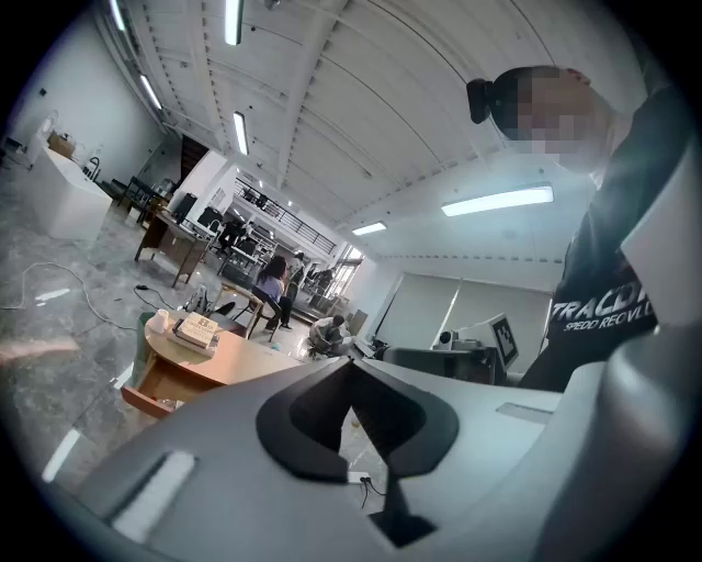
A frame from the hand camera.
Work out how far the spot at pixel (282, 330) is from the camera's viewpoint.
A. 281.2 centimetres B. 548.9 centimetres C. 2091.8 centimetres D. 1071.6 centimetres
A
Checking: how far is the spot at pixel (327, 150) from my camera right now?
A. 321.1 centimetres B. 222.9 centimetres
B
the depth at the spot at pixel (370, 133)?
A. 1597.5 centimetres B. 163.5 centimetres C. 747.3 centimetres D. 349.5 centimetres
B
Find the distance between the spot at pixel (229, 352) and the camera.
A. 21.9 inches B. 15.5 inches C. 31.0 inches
C
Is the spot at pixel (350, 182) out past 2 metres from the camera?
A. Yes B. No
A
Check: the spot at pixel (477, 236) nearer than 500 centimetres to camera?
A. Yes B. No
A
